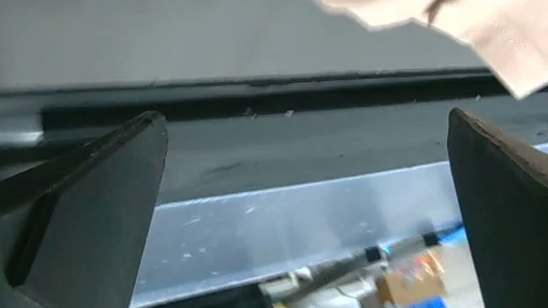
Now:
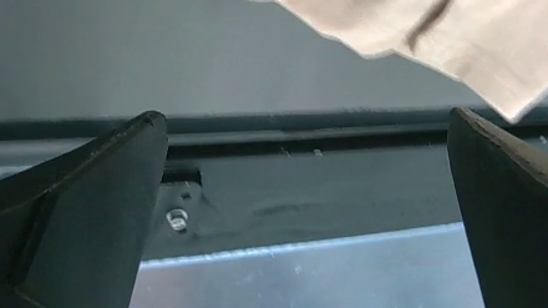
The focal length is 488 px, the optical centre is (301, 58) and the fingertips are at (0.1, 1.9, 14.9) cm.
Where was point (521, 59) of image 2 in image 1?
out of view
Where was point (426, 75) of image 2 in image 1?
[430, 37]
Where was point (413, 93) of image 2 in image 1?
[409, 54]
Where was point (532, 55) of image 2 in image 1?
out of view
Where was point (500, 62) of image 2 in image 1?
[526, 36]
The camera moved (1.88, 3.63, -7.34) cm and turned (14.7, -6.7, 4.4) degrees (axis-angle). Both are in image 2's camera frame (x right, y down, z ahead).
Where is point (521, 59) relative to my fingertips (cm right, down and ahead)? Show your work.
Same point in image 1: out of view, so can't triangulate
Depth by eye ≈ 29.1 cm
Right of the camera = (x - centre x) * depth / focal length = (521 - 301) * 29.1 / 488 = 13.1 cm
Down from the camera = (y - centre y) * depth / focal length = (59 - 58) * 29.1 / 488 = 0.1 cm
From the fingertips = (right, down, depth) - fingertips = (13.1, 0.1, 29.1) - (0.1, 1.9, 14.9) = (13.0, -1.8, 14.2) cm
Would the fingertips close on that exact spot? no
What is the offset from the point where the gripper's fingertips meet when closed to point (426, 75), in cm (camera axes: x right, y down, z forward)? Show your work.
Same point in image 1: (430, 37)
Lens distortion: small
Without the rotation = (430, 37) rotated by (-14.7, 6.7, -4.4) degrees = (500, 153)
Shift in y = 153 - 75 = 78 px
Pixels from centre = 153 - 58 = 95 px
Depth = (focal length * move down - pixels from centre * move ahead) / shift = (488 * 3.63 - 95 * (-7.34)) / 78 = (1771.44 - (-697.3)) / 78 = 2468.74 / 78 = 31.7 cm
Right of the camera = (x - centre x) * depth / focal length = (426 - 301) * 31.7 / 488 = 8.1 cm
Down from the camera = (y - centre y) * depth / focal length = (75 - 58) * 31.7 / 488 = 1.1 cm
From the fingertips = (right, down, depth) - fingertips = (8.1, 1.1, 31.7) - (0.1, 1.9, 14.9) = (8.0, -0.8, 16.8) cm
Would the fingertips close on that exact spot? no
